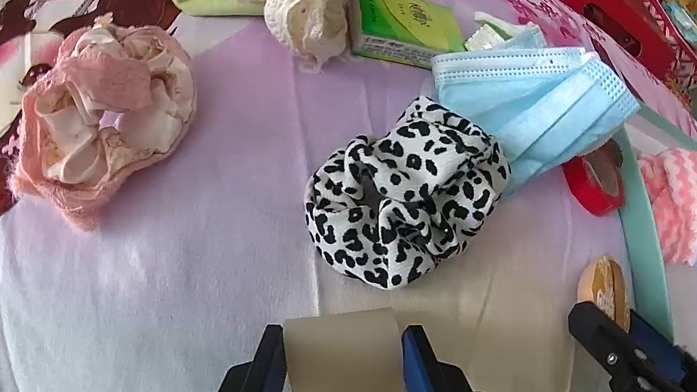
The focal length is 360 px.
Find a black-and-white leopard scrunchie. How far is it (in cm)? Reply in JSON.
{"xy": [396, 204], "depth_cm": 11.6}
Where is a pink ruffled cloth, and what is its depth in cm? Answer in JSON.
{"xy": [100, 75], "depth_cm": 8.8}
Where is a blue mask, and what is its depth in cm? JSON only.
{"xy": [552, 104], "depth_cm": 13.1}
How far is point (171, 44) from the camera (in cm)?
11.8
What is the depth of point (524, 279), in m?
0.157
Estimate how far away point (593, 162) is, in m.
0.189
